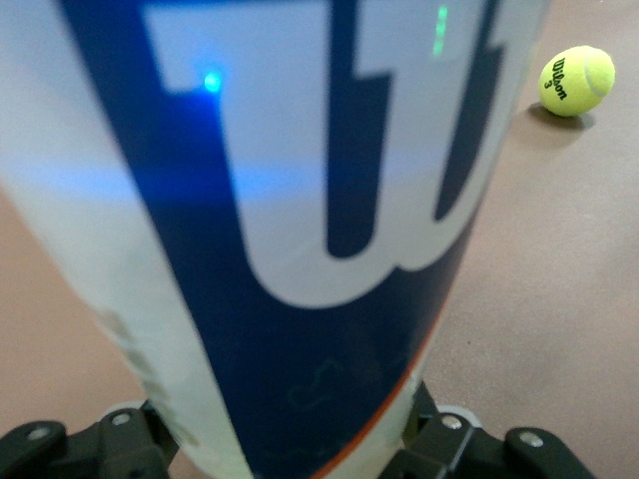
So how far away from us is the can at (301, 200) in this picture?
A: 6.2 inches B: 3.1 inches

B

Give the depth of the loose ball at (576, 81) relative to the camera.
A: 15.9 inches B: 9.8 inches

A

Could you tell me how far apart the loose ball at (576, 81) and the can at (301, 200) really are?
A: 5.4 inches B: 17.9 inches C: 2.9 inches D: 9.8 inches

B

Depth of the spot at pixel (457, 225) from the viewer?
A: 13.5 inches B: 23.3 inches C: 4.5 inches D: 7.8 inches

C

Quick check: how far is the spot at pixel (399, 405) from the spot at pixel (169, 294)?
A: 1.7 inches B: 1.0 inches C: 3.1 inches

C

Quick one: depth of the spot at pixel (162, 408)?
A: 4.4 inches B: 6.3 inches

A

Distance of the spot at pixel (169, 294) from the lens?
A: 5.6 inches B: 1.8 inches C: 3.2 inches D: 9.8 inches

C

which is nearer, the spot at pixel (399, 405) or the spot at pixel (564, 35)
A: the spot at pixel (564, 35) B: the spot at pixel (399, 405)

B

